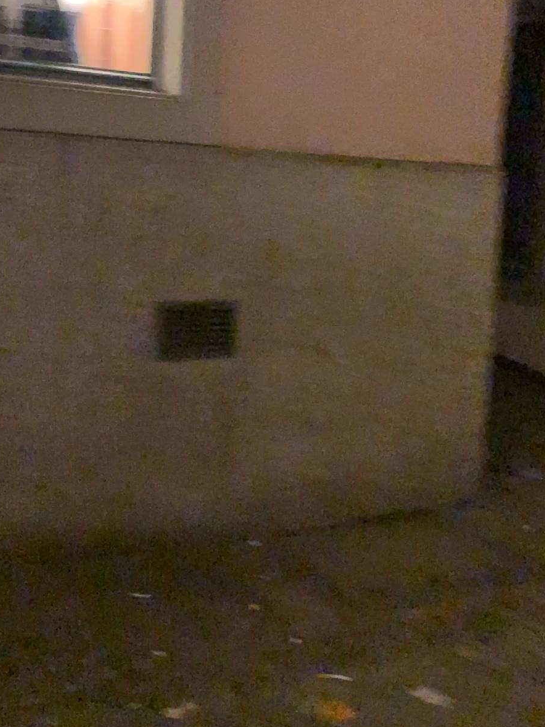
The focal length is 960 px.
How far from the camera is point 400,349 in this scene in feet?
12.1

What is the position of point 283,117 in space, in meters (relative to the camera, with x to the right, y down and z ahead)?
(0.03, -0.86, 3.32)

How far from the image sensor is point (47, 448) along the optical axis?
3116 mm

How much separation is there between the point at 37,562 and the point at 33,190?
1157mm

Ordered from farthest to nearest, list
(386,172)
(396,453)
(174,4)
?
(396,453), (386,172), (174,4)

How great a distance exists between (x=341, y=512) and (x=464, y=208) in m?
1.27

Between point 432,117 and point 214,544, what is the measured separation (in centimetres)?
177

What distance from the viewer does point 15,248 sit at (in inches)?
116

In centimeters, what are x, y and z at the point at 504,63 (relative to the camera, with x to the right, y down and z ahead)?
(92, -119, 370)

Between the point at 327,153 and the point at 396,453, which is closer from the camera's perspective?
the point at 327,153

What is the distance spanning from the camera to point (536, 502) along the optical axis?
410cm

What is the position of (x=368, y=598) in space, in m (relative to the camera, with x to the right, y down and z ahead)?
(0.32, 0.76, 3.19)

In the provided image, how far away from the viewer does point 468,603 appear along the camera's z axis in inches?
126

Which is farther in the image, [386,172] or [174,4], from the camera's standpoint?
[386,172]

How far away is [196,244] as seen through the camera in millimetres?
3230

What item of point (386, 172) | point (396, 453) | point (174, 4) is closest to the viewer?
point (174, 4)

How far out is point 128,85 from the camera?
312cm

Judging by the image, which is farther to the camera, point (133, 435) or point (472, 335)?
point (472, 335)

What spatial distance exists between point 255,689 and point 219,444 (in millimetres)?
1024

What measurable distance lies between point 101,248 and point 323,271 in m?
0.83

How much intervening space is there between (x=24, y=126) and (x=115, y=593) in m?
1.44

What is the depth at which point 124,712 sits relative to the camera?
2391 mm

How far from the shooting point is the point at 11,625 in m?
2.74
